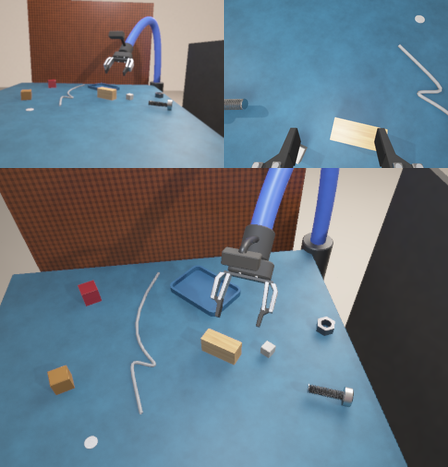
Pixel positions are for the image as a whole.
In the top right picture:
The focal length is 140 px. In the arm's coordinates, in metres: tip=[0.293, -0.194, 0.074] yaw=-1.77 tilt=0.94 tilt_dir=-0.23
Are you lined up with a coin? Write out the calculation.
Coin: at (419, 19)
Going straight down, the gripper lands at: (336, 133)
Error right in the image ≈ 0.208 m
Error up in the image ≈ 0.267 m
Image right, in the arm's axes = (cos(yaw), sin(yaw)) = (cos(-1.77), sin(-1.77)) = (-0.198, -0.980)
Image up, in the arm's axes = (-sin(yaw), cos(yaw)) = (0.980, -0.198)
Move = error right * image right + error up * image up = 0.208 * (-0.198, -0.980) + 0.267 * (0.980, -0.198) = (0.220, -0.257) m
Target = tip + move = (0.293, -0.194) + (0.220, -0.257) = (0.513, -0.451) m
Distance to move = sqrt(0.220^2 + (-0.257)^2) = 0.338 m
Lined up (within 0.02 m)? 0.338 >= 0.02, so no
